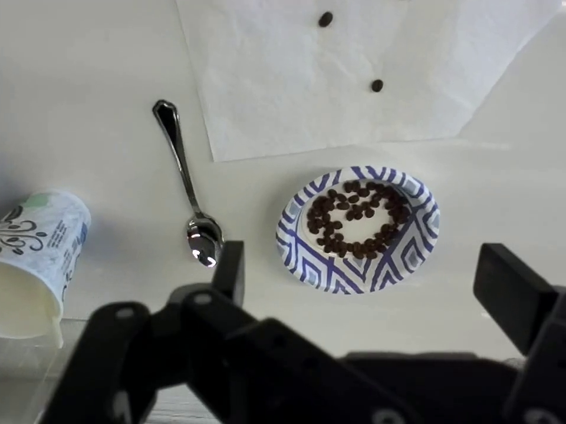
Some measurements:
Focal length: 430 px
the counter at pixel (103, 112) z-depth: 35.5 cm
the cup at pixel (39, 244) distance to camera: 32.8 cm
camera depth of the spot at (314, 48): 33.1 cm
the tissue at pixel (298, 106) z distance from camera: 35.7 cm
camera range to the spot at (216, 118): 36.0 cm
farther one between the spot at (257, 326) and the spot at (468, 26): the spot at (468, 26)
